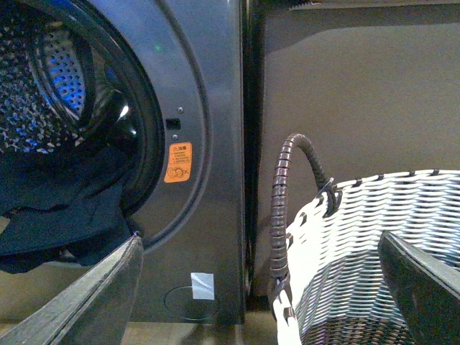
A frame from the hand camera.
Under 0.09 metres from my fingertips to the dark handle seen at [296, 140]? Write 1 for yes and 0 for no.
0
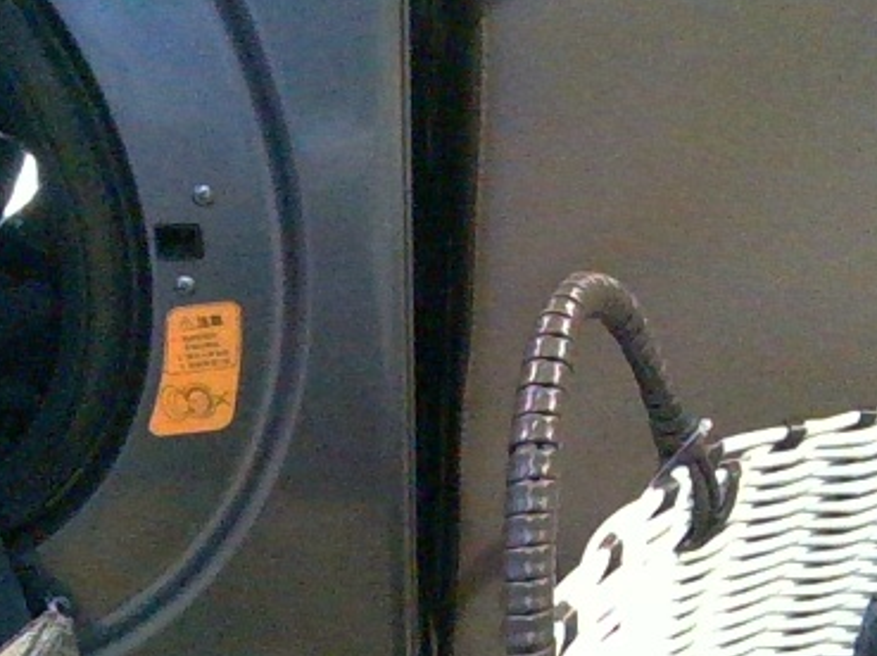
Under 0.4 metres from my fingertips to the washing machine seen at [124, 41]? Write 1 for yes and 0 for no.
1
